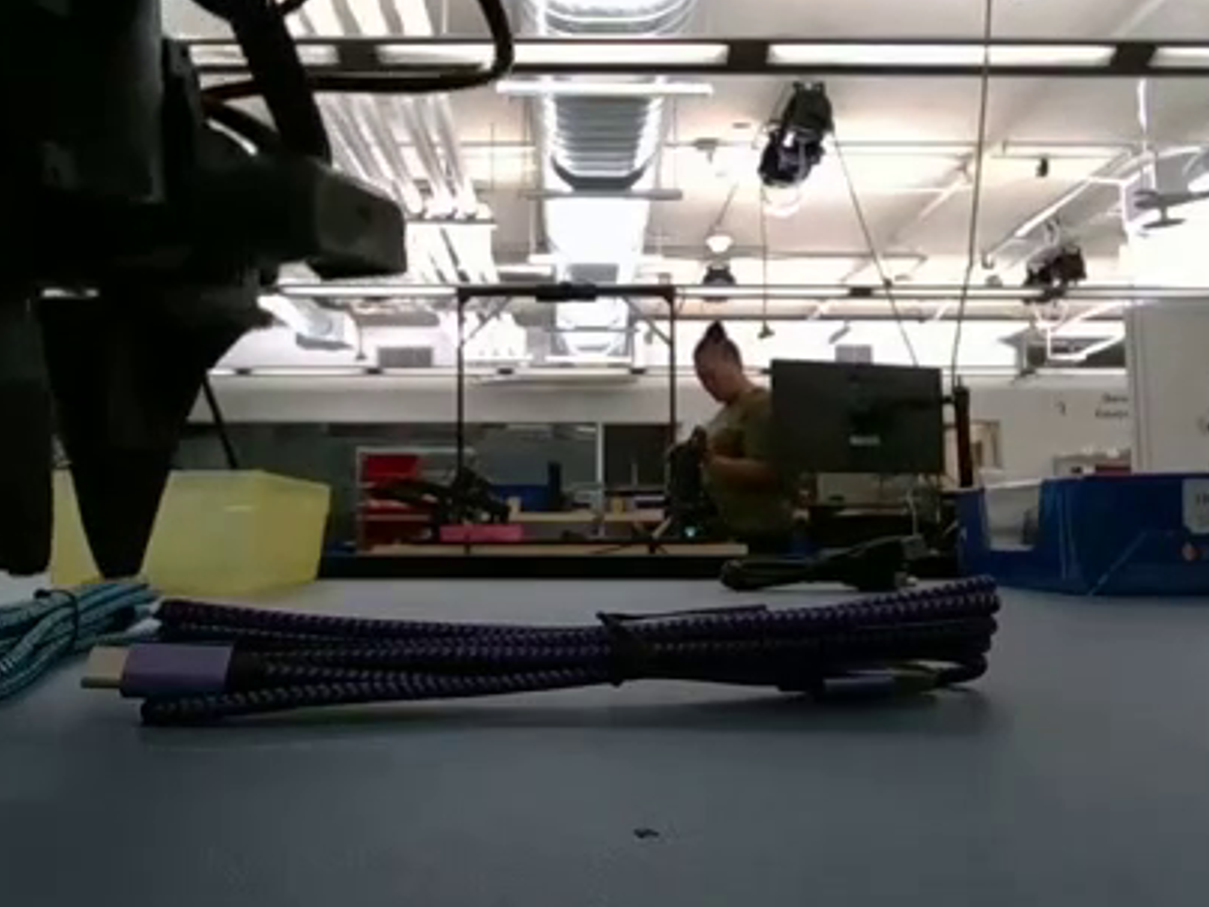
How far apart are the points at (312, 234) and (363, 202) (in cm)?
2.3
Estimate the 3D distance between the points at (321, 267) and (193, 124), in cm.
5.6
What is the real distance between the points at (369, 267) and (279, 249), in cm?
2.7
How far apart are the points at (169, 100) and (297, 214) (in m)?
0.100
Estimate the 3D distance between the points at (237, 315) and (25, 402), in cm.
6.8
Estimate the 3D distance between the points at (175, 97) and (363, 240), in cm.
9.4
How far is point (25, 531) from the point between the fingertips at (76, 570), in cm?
1.7
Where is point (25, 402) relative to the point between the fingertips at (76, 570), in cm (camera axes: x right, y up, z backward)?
-1.7, 4.5, -0.7
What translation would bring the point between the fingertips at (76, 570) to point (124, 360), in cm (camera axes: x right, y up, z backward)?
2.5, 5.4, 2.6
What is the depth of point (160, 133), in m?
0.259
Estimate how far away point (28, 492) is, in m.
0.262
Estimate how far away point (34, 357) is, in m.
0.273
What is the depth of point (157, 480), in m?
0.259
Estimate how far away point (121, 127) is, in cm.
24.4
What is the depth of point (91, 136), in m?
0.238
